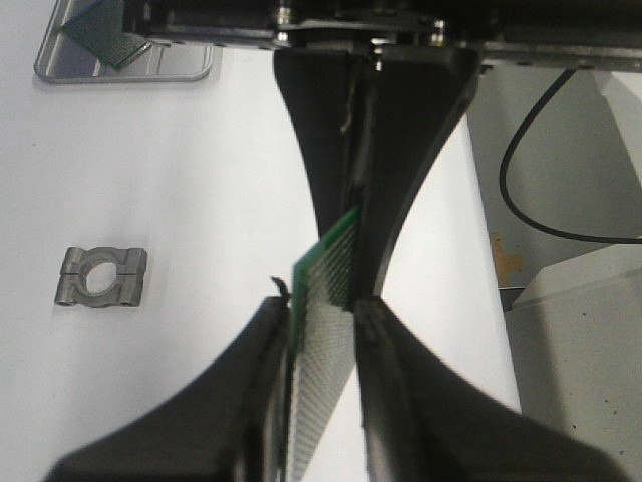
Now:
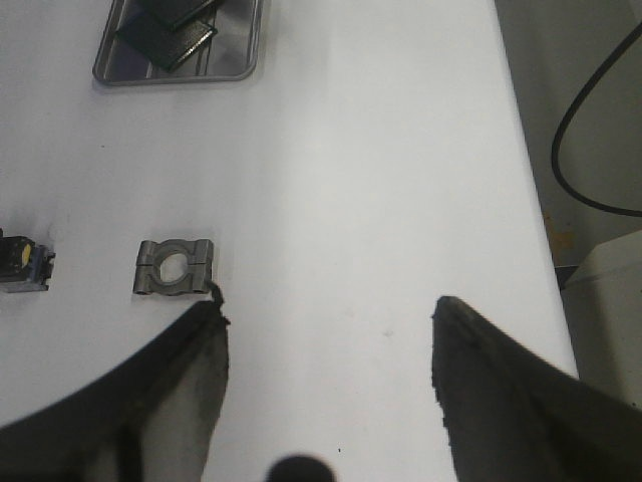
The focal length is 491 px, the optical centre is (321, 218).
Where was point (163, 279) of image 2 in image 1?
[88, 290]
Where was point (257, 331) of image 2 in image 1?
[188, 348]
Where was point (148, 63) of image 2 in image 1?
[96, 61]
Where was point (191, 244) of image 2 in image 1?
[122, 253]
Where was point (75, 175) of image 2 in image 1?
[4, 173]
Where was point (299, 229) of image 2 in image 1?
[240, 242]
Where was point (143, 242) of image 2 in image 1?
[70, 249]
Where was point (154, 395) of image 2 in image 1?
on the gripper
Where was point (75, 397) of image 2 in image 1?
on the gripper
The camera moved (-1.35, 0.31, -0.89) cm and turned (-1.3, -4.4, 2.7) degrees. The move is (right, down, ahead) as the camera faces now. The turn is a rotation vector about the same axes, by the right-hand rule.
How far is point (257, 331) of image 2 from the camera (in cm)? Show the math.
In image 1: (188, 348)
Lens distortion: small
Corrected for the turn = (188, 348) rotated by (1.3, 4.4, -2.7) degrees = (234, 339)
Parallax in x = 234 - 257 = -23 px
Pixels from centre = 234 - 321 = -87 px
Depth = (focal length * move right - pixels from centre * move ahead) / parallax = (491 * (-1.35) - (-87) * (-0.89)) / (-23) = (-662.85 - 77.43) / (-23) = -740.28 / (-23) = 32.2 cm
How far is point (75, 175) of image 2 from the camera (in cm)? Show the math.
In image 1: (4, 173)
Lens distortion: small
Corrected for the turn = (4, 173) rotated by (1.3, 4.4, -2.7) degrees = (53, 178)
Parallax in x = 53 - 75 = -22 px
Pixels from centre = 53 - 321 = -268 px
Depth = (focal length * move right - pixels from centre * move ahead) / parallax = (491 * (-1.35) - (-268) * (-0.89)) / (-22) = (-662.85 - 238.52) / (-22) = -901.37 / (-22) = 41.0 cm
